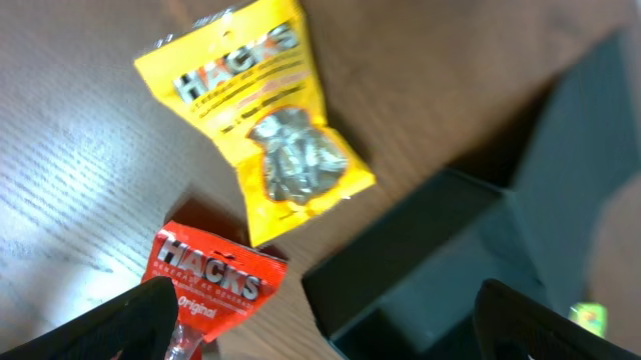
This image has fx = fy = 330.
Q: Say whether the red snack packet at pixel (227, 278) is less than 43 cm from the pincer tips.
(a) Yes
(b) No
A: (a)
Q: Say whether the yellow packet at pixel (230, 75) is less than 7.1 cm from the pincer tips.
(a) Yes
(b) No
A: (b)
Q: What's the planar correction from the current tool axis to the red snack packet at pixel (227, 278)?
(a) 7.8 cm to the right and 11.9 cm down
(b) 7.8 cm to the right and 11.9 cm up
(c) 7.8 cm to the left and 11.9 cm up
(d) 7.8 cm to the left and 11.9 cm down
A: (d)
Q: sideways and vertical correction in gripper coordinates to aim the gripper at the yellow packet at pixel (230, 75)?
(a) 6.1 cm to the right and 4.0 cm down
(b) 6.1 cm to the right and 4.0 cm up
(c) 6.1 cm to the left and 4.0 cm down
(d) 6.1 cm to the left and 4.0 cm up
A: (d)
